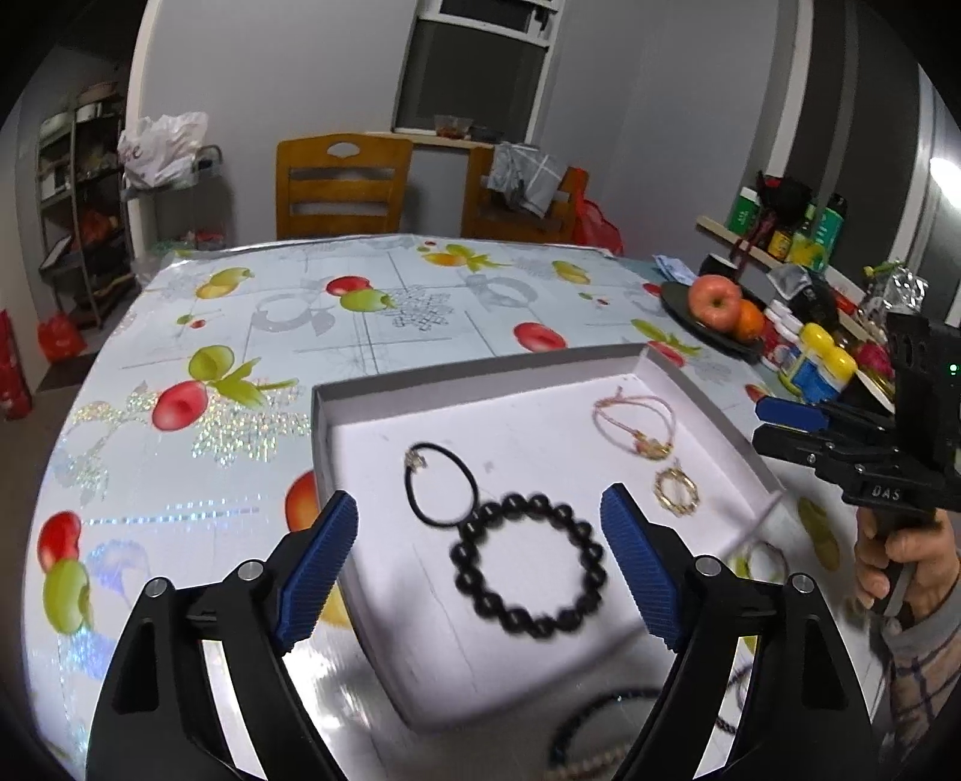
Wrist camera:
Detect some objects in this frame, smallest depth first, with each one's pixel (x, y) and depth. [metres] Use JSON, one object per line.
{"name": "black bead bracelet", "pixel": [469, 580], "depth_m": 0.161}
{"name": "red apple", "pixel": [301, 508], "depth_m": 0.185}
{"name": "red apple", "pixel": [182, 404], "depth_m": 0.214}
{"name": "black cord bracelet", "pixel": [413, 460], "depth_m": 0.222}
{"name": "gold ring", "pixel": [674, 473], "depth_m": 0.252}
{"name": "white shallow box", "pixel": [525, 425], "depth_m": 0.268}
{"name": "red apple", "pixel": [534, 337], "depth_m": 0.374}
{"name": "red apple", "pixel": [339, 286], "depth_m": 0.384}
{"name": "red apple", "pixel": [714, 300], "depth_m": 0.438}
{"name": "orange fruit", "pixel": [749, 326], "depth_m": 0.456}
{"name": "black plate", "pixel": [674, 295], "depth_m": 0.526}
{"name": "wooden chair", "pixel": [345, 167], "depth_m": 0.920}
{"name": "wooden chair", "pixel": [483, 217], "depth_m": 1.147}

